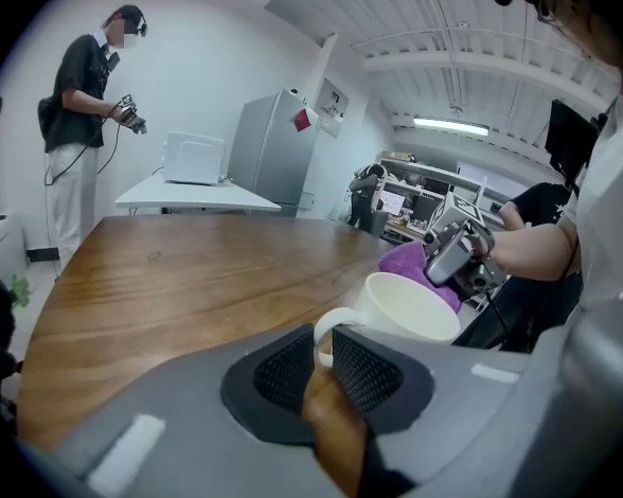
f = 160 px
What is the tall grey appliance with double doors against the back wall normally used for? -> It is normally used to keep food and drinks cold.
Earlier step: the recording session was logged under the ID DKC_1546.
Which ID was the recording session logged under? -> DKC_1546
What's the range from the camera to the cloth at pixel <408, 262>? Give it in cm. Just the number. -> 15.4
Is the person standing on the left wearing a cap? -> Yes, a dark cap
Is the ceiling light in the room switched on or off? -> Switched on
